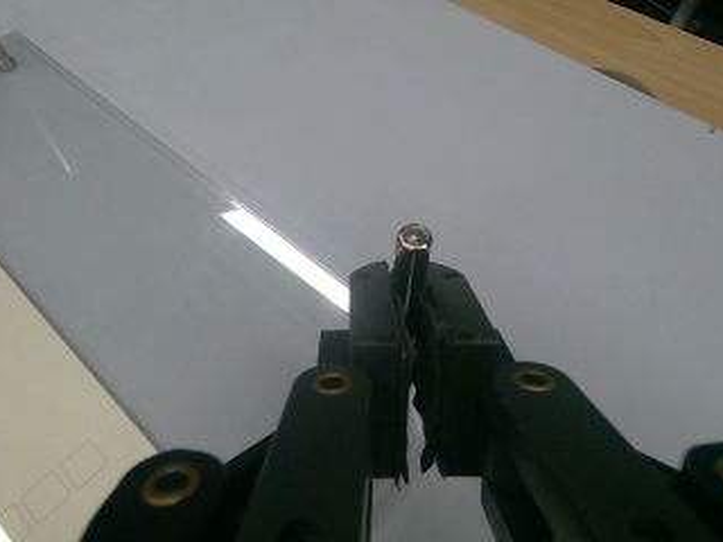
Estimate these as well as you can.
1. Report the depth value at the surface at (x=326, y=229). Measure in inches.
Close to 6.6in.
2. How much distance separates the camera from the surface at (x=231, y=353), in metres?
The camera is 0.140m from the surface at (x=231, y=353).
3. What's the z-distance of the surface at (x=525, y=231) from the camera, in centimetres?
Close to 16.8cm.
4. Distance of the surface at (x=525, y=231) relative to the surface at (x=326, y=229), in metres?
~0.068m
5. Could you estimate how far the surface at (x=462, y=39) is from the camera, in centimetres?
Roughly 23.1cm.
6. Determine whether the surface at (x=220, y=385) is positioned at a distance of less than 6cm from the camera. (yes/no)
no
